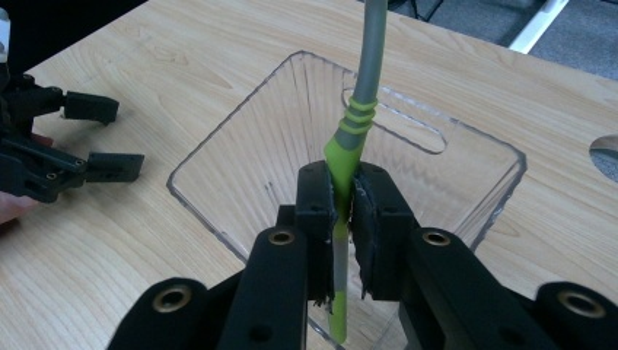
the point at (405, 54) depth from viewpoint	32.2 centimetres
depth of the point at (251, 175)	17.2 centimetres
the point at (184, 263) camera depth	22.1 centimetres
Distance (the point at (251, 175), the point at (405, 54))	23.4 centimetres
